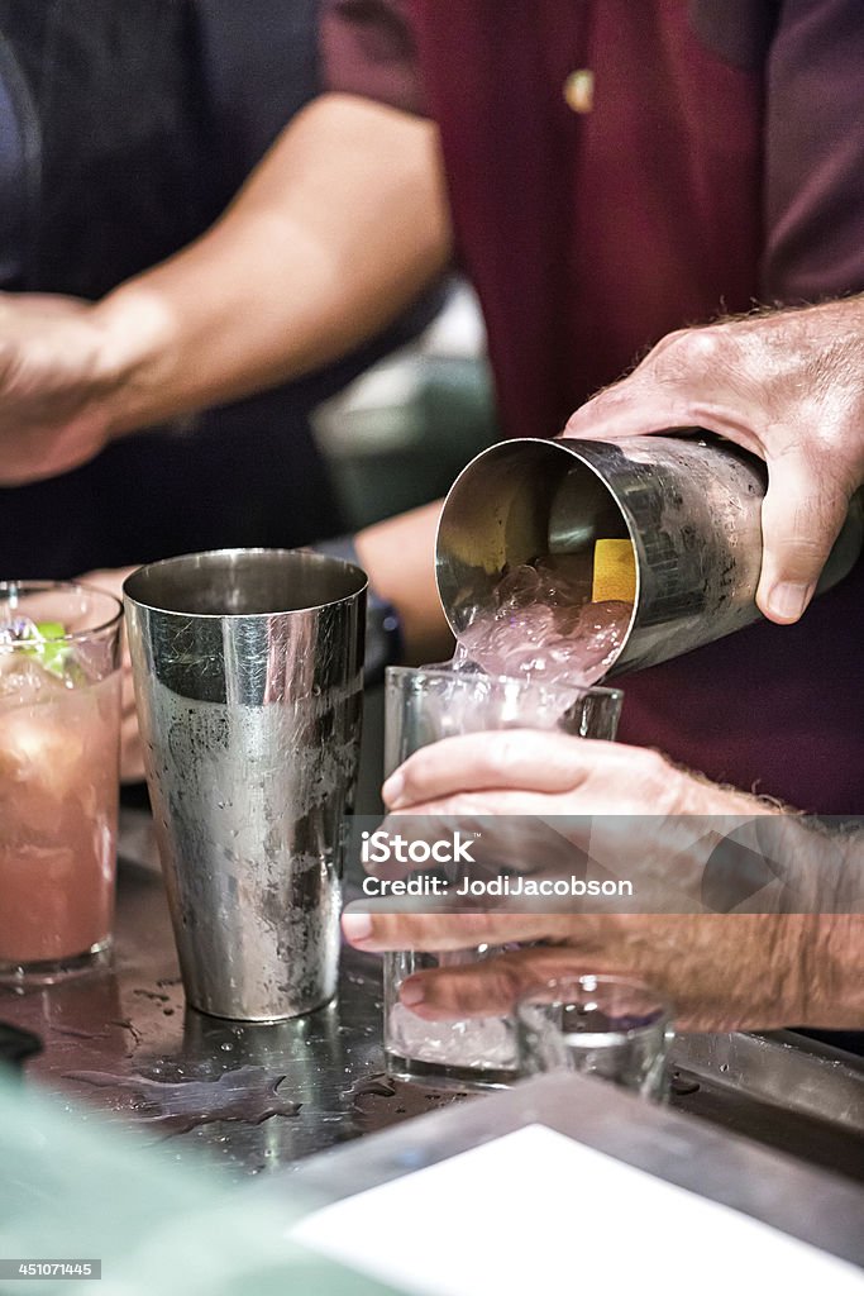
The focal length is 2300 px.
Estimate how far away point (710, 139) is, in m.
1.03
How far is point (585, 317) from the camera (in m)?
1.07
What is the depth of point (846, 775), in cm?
107.9
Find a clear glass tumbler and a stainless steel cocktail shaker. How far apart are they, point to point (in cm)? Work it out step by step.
Clear glass tumbler: at (402, 737), depth ~ 82.4 cm
Stainless steel cocktail shaker: at (249, 763), depth ~ 86.7 cm
Gap in the image plane ~ 6.0 cm
Depth gap = 86.7 - 82.4 = 4.3 cm
Total distance = sqrt(gap in the image plane**2 + depth gap**2) = sqrt(6.0**2 + 4.3**2) = 7.4 cm
